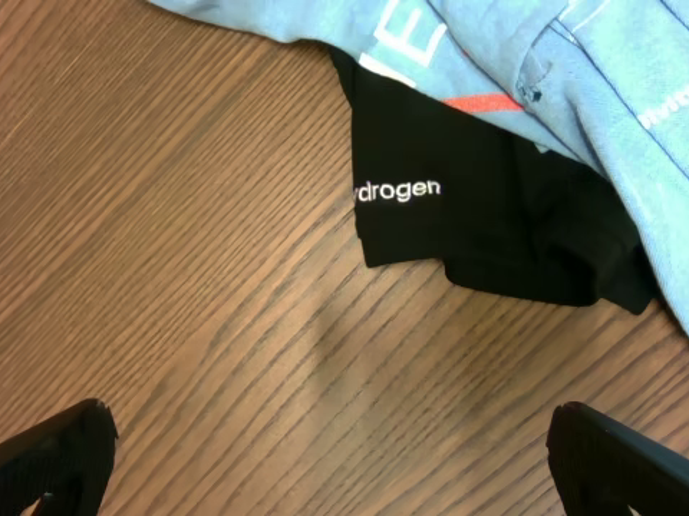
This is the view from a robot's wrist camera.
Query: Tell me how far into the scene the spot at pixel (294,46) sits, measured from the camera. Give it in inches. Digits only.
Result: 9.7
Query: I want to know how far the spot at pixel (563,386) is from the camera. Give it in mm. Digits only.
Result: 218
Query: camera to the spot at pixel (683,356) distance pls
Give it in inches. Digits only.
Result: 8.3
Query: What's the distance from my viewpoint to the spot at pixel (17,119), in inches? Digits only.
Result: 10.6
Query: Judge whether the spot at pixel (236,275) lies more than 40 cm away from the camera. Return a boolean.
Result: False
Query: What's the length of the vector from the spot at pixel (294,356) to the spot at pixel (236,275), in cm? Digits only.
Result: 5.2
